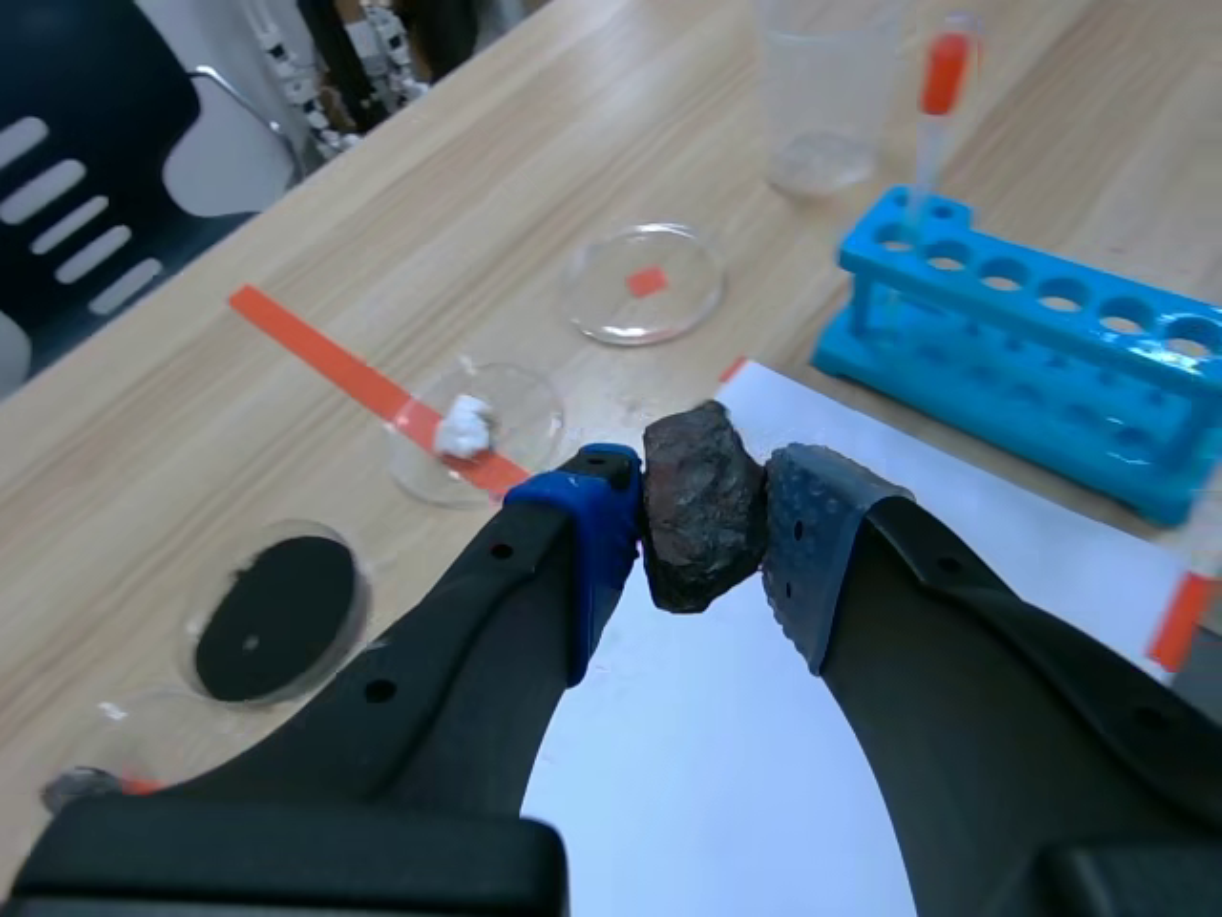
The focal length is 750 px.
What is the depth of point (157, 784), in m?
0.311
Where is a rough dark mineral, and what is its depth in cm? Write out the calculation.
Location: (703, 505)
Edge pixels: (704, 402), (704, 610)
Span in the image = 610 − 402 = 208 px
Actual span ≈ 4.0 cm
Depth = focal length × actual span ÷ span in the image = 750 × 4.0 ÷ 208 = 14.4 cm
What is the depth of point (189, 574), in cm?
37.1
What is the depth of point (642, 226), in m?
0.456
